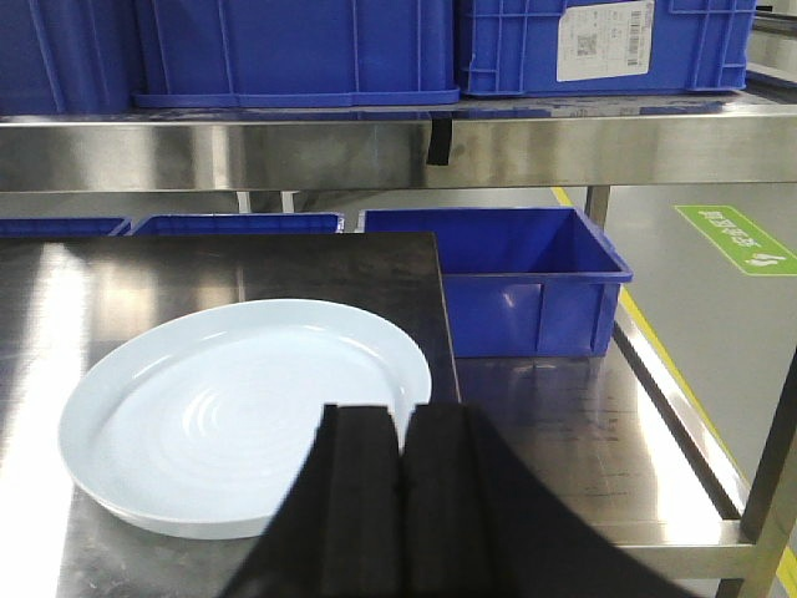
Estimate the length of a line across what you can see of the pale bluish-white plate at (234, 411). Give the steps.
Physical size ≈ 16.7 cm
Opposite edges: (96, 500), (379, 318)
Size in the image = √((379 - 96)² + (500 - 318)²) = 336 px
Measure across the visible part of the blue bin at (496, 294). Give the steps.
Physical size ≈ 29.4 cm
Opposite edges: (496, 209), (496, 356)
Size in the image = 356 - 209 = 147 px
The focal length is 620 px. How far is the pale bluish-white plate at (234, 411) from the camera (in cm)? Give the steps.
Distance = focal length · physical size / size in the image = 620 · 16.7 / 336 = 30.8 cm
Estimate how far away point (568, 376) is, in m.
1.144
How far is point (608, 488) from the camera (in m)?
0.877
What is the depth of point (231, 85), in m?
0.661
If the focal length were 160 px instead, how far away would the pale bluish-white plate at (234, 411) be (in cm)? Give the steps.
Distance = focal length · physical size / size in the image = 160 · 16.7 / 336 = 8.0 cm
